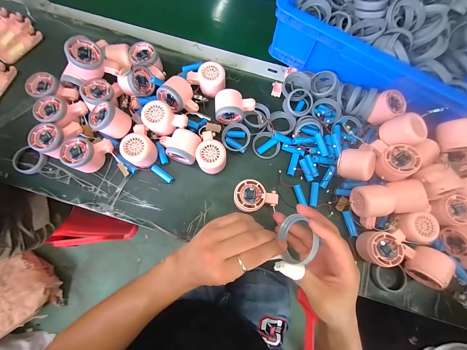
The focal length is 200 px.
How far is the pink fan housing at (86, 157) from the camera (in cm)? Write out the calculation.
Endpoints: (60, 147), (113, 151)
Actual span ~ 10.4 cm
Span in pixels = sqrt((113 - 60)**2 + (151 - 147)**2) = 53 px
Distance from the camera = focal length * actual span / span in pixels = 200 * 10.4 / 53 = 39.2 cm
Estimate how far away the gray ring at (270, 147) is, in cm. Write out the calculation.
Endpoints: (251, 145), (281, 145)
Actual span ~ 6.3 cm
Span in pixels = 281 - 251 = 30 px
Distance from the camera = focal length * actual span / span in pixels = 200 * 6.3 / 30 = 42.0 cm
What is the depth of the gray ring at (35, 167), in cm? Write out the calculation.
Endpoints: (14, 154), (41, 168)
Actual span ~ 6.4 cm
Span in pixels = sqrt((41 - 14)**2 + (168 - 154)**2) = 30 px
Distance from the camera = focal length * actual span / span in pixels = 200 * 6.4 / 30 = 42.7 cm
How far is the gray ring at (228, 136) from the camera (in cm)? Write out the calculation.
Endpoints: (221, 137), (250, 137)
Actual span ~ 6.1 cm
Span in pixels = 250 - 221 = 29 px
Distance from the camera = focal length * actual span / span in pixels = 200 * 6.1 / 29 = 42.1 cm
